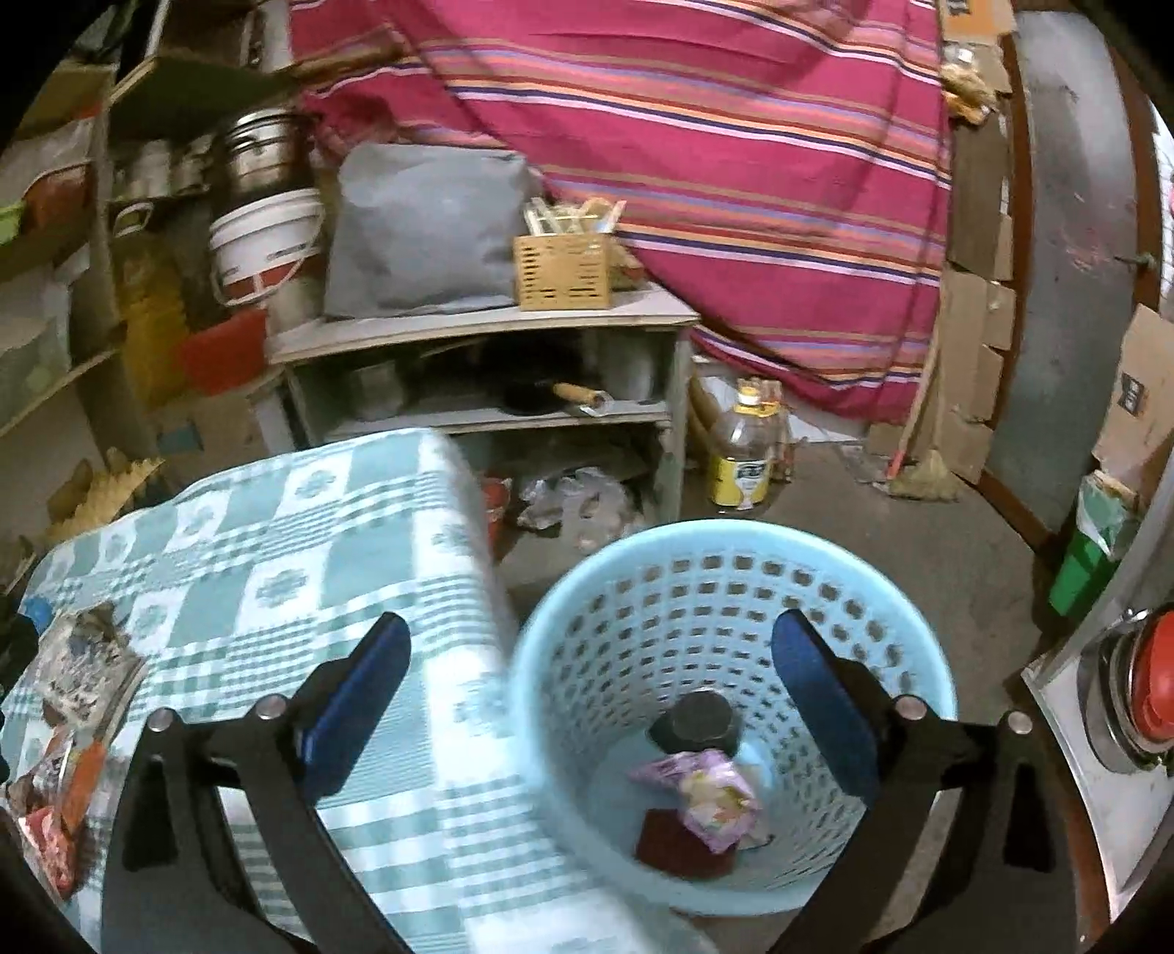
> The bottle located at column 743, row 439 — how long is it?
The object referred to as the bottle located at column 743, row 439 is roughly 30.2 cm long.
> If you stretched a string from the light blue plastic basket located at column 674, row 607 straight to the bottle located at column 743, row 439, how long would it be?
The distance separating the light blue plastic basket located at column 674, row 607 and the bottle located at column 743, row 439 is roughly 77.7 cm.
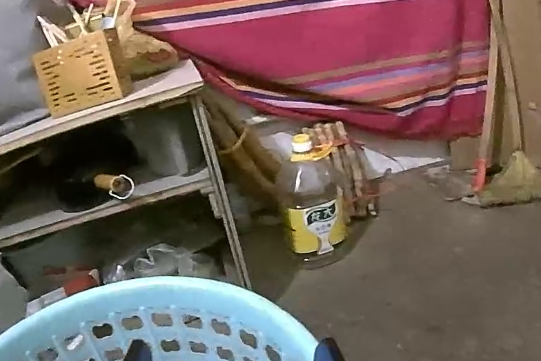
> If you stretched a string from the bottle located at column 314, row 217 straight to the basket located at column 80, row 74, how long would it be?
The distance separating the bottle located at column 314, row 217 and the basket located at column 80, row 74 is roughly 61.7 cm.
